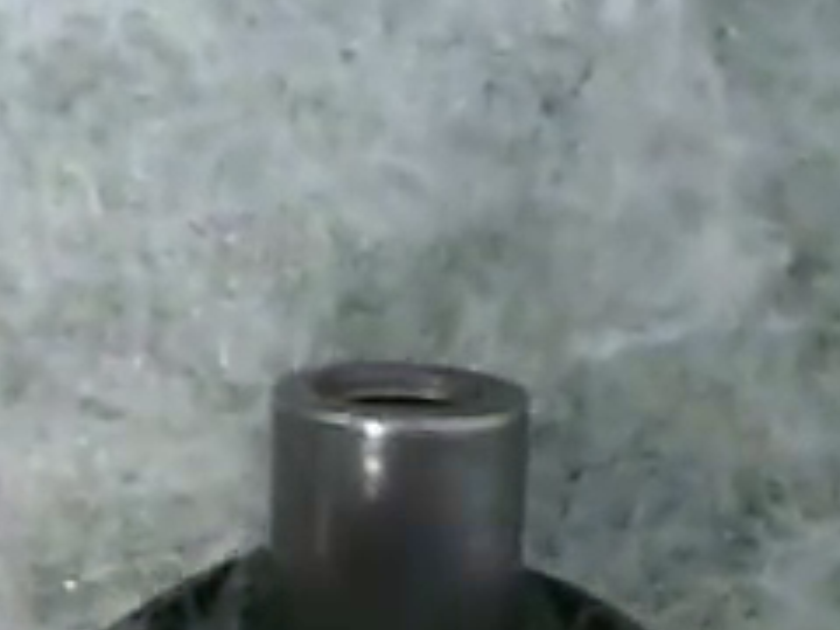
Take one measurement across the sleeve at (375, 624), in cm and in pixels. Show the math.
Physical size ≈ 1.9 cm
Endpoints: (274, 624), (523, 624)
Size in the image = 523 − 274 = 249 px
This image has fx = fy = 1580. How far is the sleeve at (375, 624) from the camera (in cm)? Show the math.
Distance = focal length × physical size ÷ size in the image = 1580 × 1.9 ÷ 249 = 12.1 cm
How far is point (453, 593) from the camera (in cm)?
11.6
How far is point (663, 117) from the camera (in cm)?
13.4
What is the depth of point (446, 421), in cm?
11.4
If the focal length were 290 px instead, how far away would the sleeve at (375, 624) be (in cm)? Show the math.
Distance = focal length × physical size ÷ size in the image = 290 × 1.9 ÷ 249 = 2.2 cm
